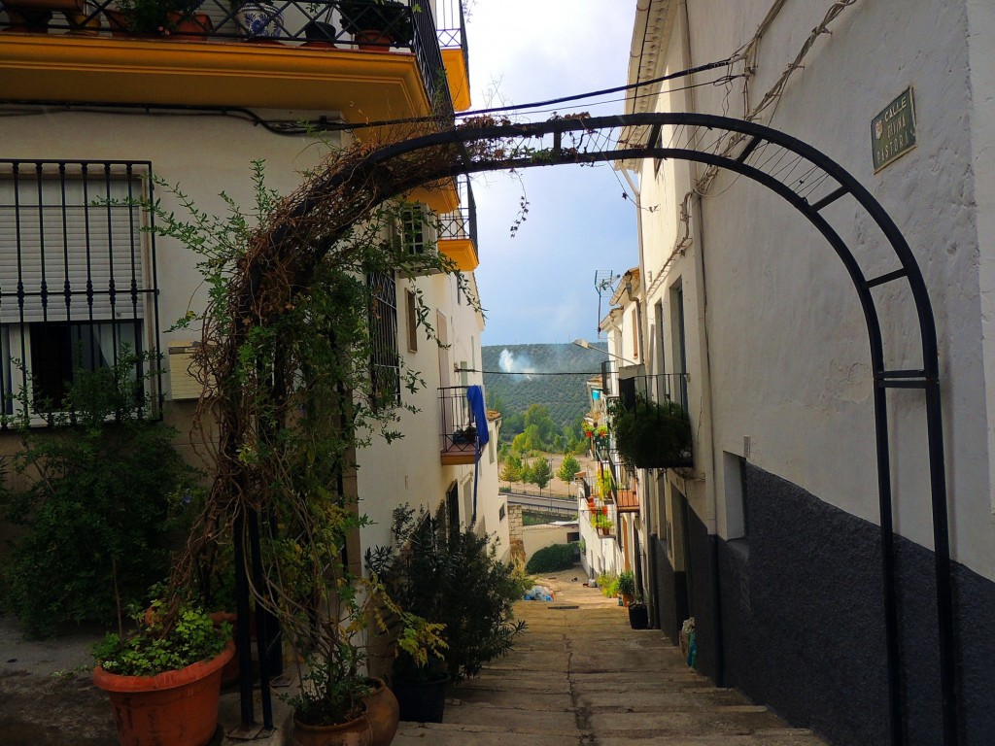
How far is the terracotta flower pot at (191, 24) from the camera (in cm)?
519.5
